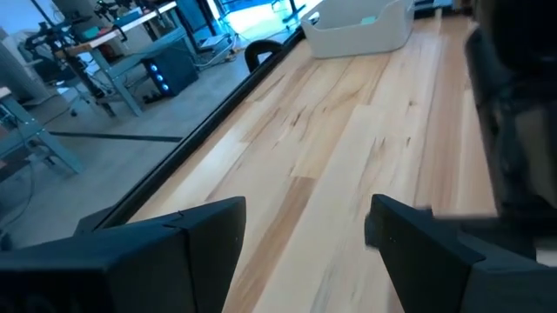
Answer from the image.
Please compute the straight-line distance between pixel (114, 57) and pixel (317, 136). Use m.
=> 3.372 m.
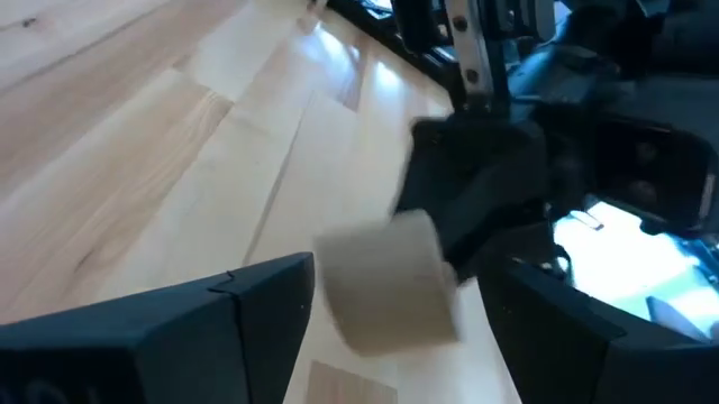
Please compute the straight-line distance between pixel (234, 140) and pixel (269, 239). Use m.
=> 0.070 m.
